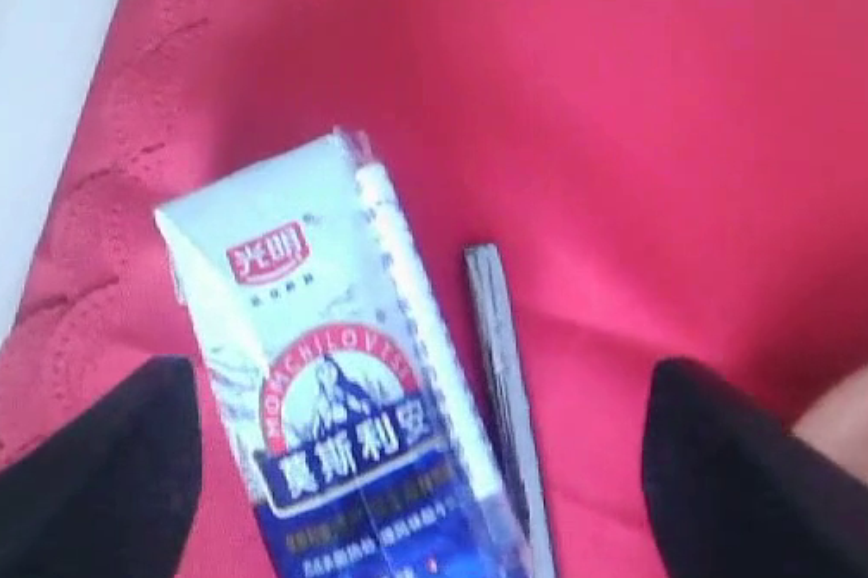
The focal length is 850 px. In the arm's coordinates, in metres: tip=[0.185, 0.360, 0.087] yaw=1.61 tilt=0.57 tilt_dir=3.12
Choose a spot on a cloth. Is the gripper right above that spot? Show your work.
Cloth: pixel (647, 43)
Going straight down, the gripper lands at: (410, 402)
Offset right in the picture ≈ 0.072 m
Offset up in the picture ≈ 0.102 m
Picture right, in the arm's axes = (cos(yaw), sin(yaw)) = (cos(1.61), sin(1.61)) = (-0.039, 0.999)
Picture up, in the arm's axes = (-sin(yaw), cos(yaw)) = (-0.999, -0.039)
Move = offset right × picture right + offset up × picture up = 0.072 × (-0.039, 0.999) + 0.102 × (-0.999, -0.039) = (-0.105, 0.068) m
Goal = tip + move = (0.185, 0.360) + (-0.105, 0.068) = (0.080, 0.428) m
Distance to move = √((-0.105)² + 0.068²) = 0.125 m
Lined up (within 0.02 m)? 0.125 ≥ 0.02, so no
